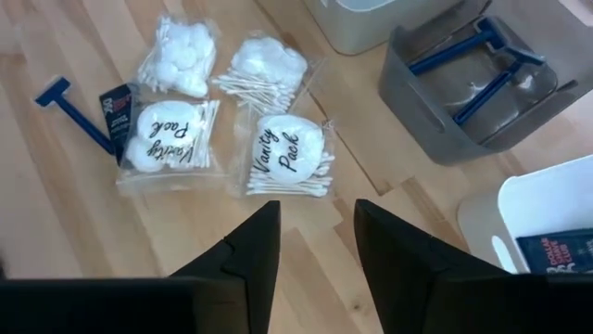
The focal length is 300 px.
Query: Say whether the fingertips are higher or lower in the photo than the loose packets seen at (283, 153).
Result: Lower
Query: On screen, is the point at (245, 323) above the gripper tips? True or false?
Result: False
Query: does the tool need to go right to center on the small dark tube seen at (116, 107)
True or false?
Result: False
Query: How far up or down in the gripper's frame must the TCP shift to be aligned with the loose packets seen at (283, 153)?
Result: 0.037 m down
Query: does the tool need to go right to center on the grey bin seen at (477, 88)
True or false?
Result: True
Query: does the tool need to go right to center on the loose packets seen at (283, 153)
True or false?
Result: False
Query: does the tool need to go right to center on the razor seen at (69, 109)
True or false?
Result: False
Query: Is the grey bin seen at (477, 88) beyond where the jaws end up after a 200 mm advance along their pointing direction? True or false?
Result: True
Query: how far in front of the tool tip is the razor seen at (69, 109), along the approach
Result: 0.232 m
